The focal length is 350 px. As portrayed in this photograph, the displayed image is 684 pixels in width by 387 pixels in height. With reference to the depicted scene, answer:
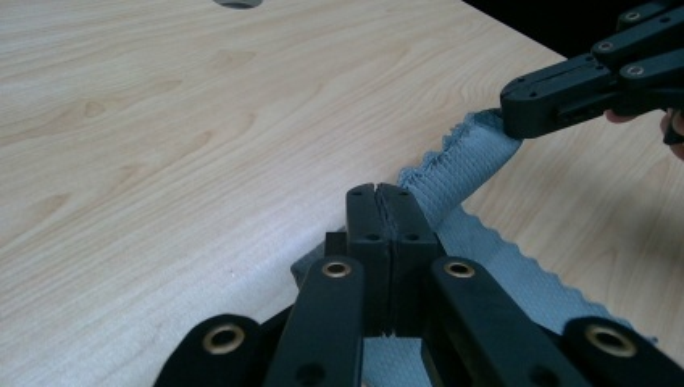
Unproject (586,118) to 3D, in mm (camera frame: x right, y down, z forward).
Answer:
(104, -32, 148)

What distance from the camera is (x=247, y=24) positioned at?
0.314m

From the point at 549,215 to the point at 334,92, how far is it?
17.8 centimetres

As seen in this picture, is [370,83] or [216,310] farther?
[370,83]

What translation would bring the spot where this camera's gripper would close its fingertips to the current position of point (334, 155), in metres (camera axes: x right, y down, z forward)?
(-0.015, -0.033, 0.120)

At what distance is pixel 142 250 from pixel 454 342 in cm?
16.1

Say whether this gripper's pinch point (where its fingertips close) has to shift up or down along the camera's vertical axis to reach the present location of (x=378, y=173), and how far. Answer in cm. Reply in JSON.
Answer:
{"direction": "up", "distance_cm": 2.1}

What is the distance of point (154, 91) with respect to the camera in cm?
24.1

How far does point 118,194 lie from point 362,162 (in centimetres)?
14.3

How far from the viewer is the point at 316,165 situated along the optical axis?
0.739 ft

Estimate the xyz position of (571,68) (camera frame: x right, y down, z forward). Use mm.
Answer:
(102, -56, 154)

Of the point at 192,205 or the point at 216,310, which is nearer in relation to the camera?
the point at 216,310

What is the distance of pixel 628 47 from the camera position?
145mm

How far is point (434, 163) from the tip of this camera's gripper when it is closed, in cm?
4.6

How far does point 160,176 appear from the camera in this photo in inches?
7.84

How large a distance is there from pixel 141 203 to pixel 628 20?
0.830 ft

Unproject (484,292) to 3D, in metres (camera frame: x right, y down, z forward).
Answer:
(0.026, 0.018, 0.064)

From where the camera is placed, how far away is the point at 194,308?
15.9cm

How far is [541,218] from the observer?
231mm

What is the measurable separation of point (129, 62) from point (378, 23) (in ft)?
0.767

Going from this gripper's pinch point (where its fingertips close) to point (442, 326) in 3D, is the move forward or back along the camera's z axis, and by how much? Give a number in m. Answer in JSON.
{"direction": "back", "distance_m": 0.046}

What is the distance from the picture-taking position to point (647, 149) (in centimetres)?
30.4

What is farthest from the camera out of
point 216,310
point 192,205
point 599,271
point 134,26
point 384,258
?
point 134,26

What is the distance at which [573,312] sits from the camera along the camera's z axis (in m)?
0.184

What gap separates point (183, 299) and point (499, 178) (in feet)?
0.698

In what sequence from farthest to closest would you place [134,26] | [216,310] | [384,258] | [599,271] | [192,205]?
[134,26], [599,271], [192,205], [216,310], [384,258]

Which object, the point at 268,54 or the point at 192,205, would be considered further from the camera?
the point at 268,54
